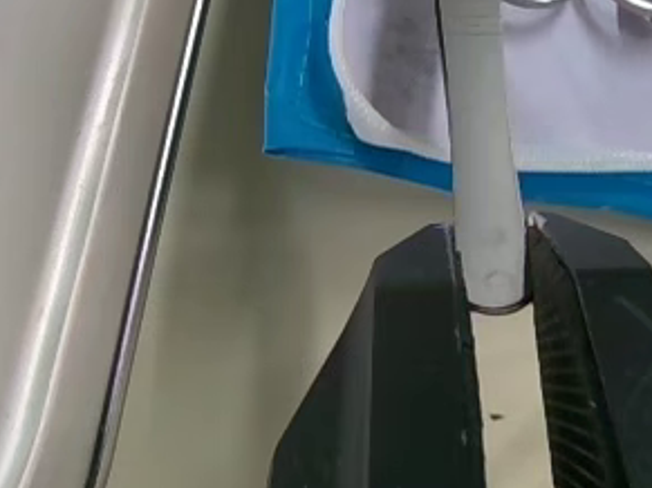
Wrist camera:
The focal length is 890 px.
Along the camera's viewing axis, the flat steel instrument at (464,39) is four inches out.
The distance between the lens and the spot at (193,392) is six inches.
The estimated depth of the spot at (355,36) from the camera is six inches.
